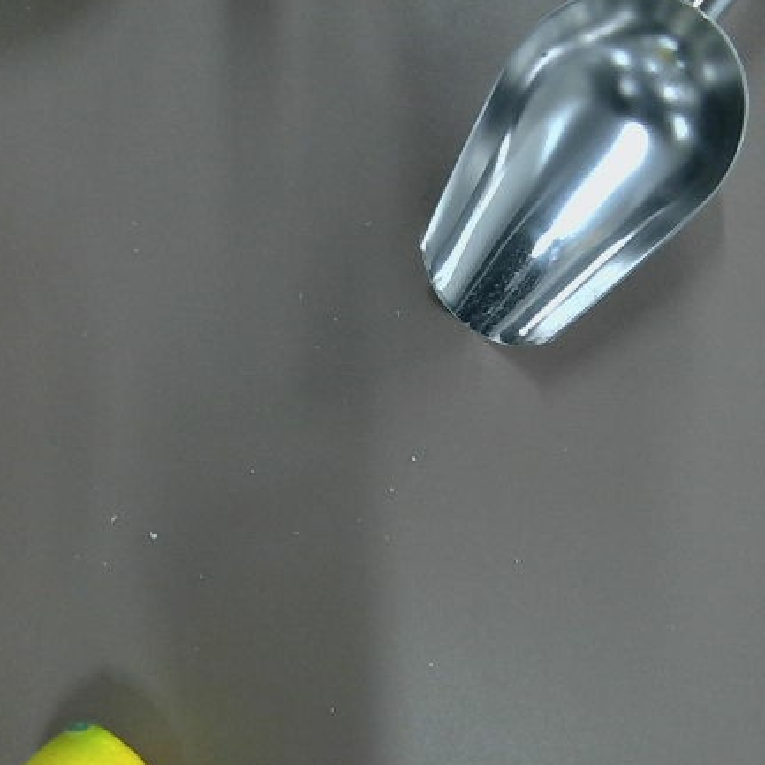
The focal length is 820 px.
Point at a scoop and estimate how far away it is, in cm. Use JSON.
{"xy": [608, 133], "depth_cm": 33.2}
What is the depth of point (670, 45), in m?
0.321
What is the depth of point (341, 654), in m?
0.349
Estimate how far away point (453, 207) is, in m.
0.335
